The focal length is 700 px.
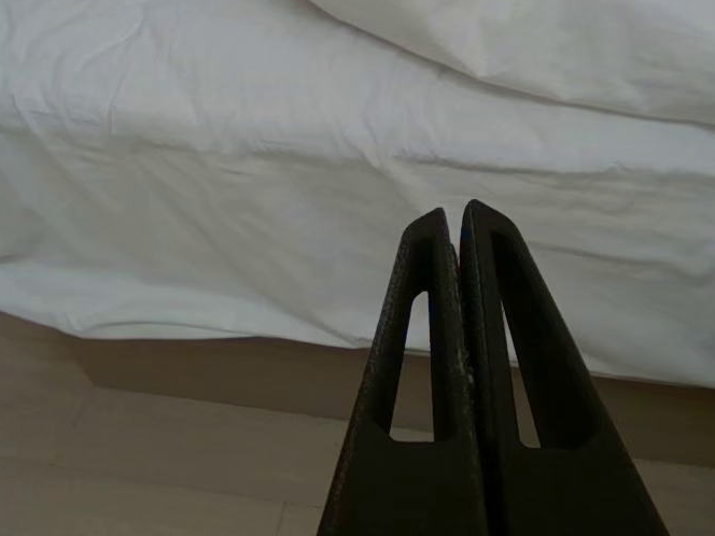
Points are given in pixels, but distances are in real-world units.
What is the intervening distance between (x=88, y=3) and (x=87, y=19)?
0.095 feet

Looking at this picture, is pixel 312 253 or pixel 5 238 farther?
pixel 5 238

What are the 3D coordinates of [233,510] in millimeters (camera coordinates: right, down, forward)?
(-159, 315, 926)

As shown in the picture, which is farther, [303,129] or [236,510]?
[236,510]

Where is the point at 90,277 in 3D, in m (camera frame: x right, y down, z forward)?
(-0.280, 0.009, 0.760)

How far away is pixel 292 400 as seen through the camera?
1.01 meters

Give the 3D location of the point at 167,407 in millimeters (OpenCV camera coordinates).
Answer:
(-271, 201, 1034)

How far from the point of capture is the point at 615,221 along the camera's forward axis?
0.55m

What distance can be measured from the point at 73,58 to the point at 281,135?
0.696 feet

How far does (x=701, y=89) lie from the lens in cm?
47.9

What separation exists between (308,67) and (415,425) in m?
0.52

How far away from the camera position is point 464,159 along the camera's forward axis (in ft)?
1.82

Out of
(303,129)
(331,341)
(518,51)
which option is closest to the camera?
(518,51)

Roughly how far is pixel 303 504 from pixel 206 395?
0.22 m

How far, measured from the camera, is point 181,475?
37.97 inches

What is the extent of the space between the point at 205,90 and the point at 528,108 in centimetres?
27.0

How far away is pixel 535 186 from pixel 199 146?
0.923ft

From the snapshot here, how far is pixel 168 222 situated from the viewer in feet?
2.22

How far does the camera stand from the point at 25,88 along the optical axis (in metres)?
0.63

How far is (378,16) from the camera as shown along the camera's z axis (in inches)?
21.91

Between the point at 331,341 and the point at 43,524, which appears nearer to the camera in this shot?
the point at 331,341

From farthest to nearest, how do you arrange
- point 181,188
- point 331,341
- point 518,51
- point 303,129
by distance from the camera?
point 331,341, point 181,188, point 303,129, point 518,51

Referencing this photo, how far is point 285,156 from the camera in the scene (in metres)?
0.59
